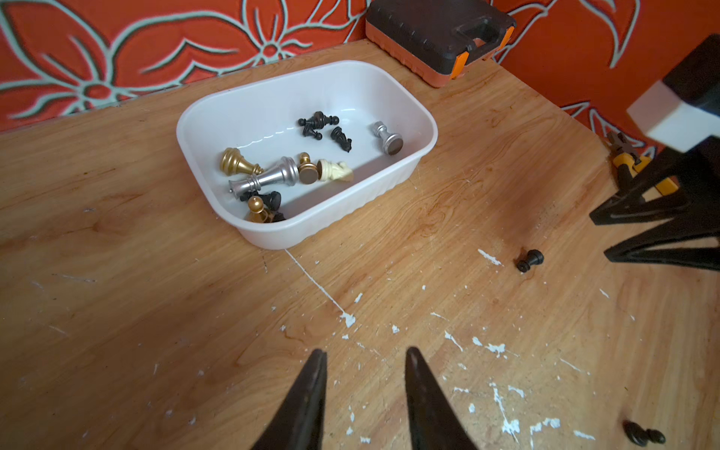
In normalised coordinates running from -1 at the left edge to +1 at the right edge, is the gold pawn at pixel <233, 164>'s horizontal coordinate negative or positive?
negative
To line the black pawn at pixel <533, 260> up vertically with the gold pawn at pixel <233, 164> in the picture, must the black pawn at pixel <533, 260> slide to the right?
no
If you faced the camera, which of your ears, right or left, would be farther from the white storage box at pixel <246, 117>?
left
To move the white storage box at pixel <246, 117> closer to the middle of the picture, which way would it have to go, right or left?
right
